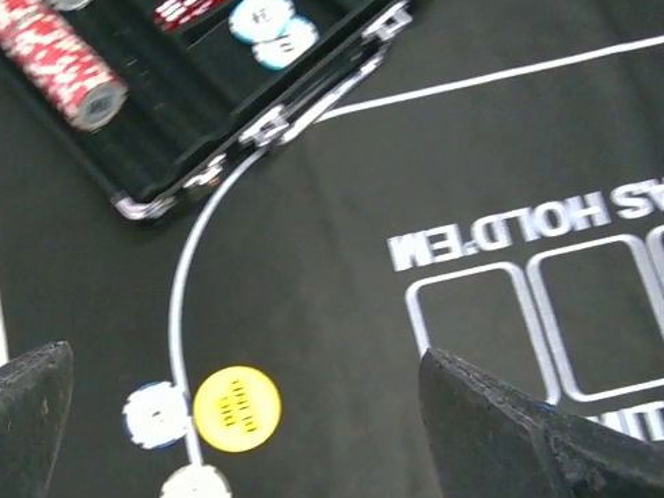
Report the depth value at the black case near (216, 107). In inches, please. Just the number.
15
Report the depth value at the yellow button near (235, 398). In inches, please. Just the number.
14
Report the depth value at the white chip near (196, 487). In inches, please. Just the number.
14
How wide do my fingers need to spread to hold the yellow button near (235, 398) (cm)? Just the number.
5
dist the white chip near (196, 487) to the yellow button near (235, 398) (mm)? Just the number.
58
